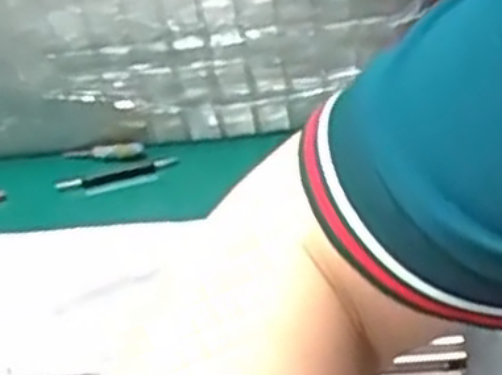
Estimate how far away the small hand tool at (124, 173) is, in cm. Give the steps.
Edge pixels: (55, 184), (175, 165)
Real size parallel to the image plane: about 6.5 cm
Size in pixels = sqrt((175 - 55)^2 + (184 - 165)^2) = 121 px
Focal length: about 1010 px
Distance = focal length * real size / size in pixels = 1010 * 6.5 / 121 = 54.3 cm
